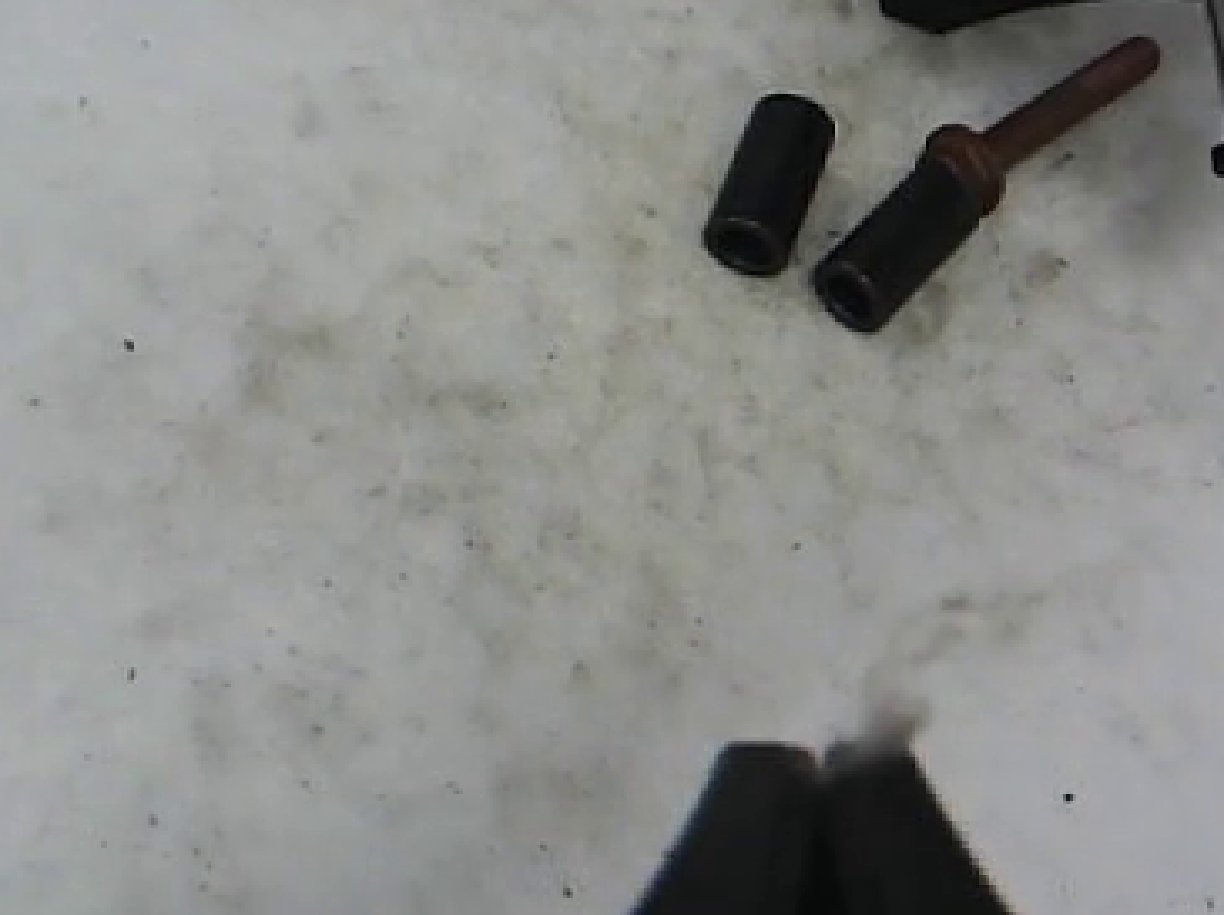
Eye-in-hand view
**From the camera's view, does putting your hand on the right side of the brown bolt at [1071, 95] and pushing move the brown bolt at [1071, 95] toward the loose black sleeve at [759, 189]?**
yes

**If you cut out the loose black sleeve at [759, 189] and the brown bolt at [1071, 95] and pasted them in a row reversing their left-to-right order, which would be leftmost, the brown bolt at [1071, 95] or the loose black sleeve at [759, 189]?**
the brown bolt

